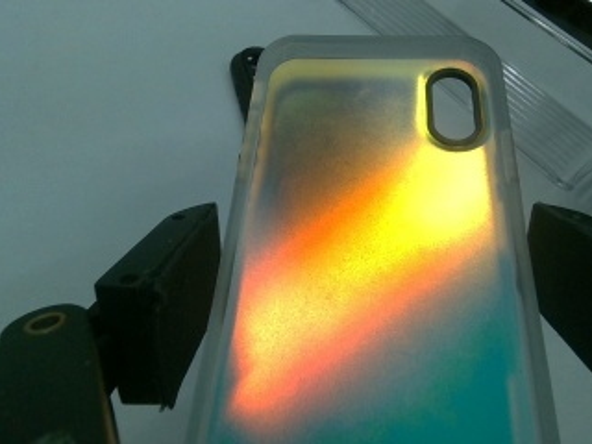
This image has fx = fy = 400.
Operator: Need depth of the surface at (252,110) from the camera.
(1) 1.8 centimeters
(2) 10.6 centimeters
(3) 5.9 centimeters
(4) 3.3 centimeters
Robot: 2
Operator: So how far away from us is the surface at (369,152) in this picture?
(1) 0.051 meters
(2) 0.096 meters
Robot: 2
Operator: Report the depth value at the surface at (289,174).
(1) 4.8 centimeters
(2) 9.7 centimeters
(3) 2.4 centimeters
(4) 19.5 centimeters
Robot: 2
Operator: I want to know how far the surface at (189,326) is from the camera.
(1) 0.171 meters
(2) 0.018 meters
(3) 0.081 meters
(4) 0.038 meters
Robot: 3
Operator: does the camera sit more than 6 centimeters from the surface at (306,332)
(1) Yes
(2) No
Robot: 1
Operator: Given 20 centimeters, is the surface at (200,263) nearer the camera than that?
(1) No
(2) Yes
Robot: 2
